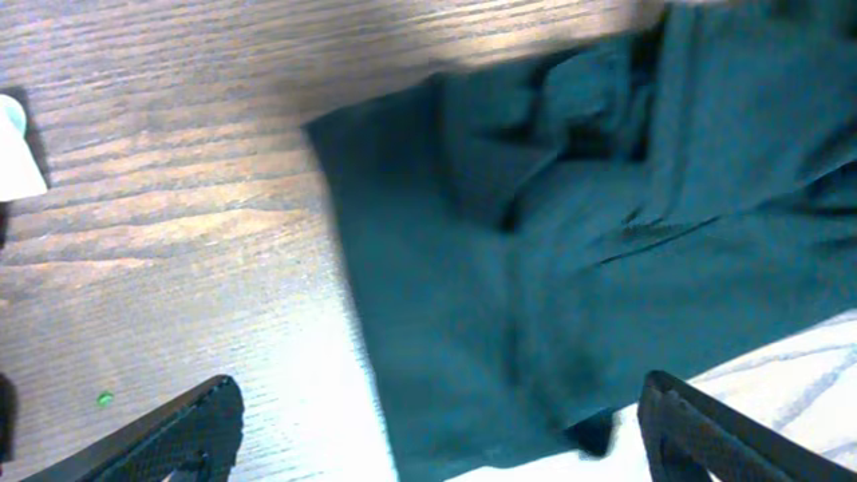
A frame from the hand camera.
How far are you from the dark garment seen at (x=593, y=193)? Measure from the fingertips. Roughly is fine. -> Something like 19 cm.
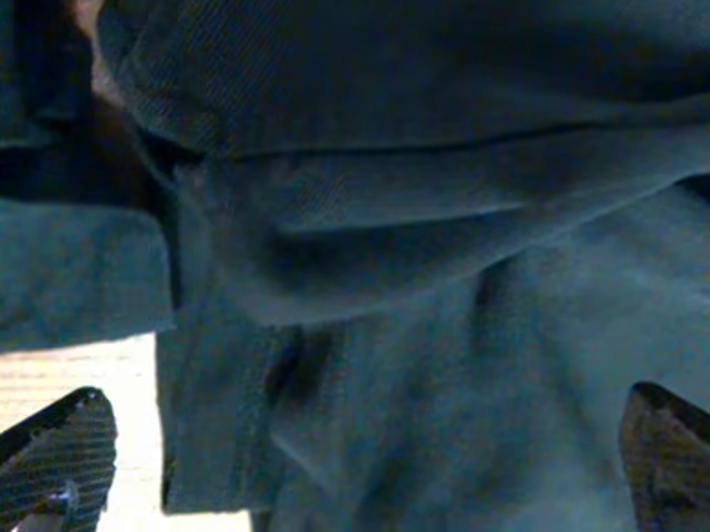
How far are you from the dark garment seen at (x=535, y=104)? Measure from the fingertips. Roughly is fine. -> Something like 7 cm.
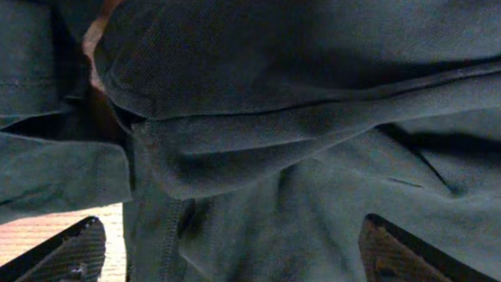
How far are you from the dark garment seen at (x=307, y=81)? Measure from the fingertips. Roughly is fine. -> Something like 7 cm.
